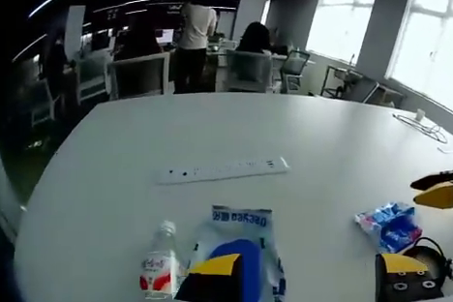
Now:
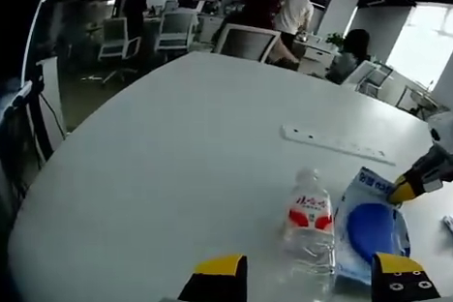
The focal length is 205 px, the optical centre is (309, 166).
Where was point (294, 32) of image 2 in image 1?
[204, 45]
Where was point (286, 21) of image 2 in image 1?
[190, 37]
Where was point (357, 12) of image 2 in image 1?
[270, 5]
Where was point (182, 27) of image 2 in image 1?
[97, 71]
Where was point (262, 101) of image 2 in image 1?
[146, 146]
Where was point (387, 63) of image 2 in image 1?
[306, 48]
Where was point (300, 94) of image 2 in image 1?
[187, 121]
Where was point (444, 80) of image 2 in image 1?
[366, 51]
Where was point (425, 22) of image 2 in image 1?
out of view
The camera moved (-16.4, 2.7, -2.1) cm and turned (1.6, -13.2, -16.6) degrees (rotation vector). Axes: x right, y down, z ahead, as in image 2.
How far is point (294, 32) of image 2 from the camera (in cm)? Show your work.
Match in image 1: (204, 45)
Lens distortion: too large to triangulate
Depth by eye ≈ 220.6 cm
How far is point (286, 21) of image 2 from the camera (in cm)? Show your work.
Match in image 1: (190, 37)
Lens distortion: too large to triangulate
Depth by eye ≈ 206.4 cm
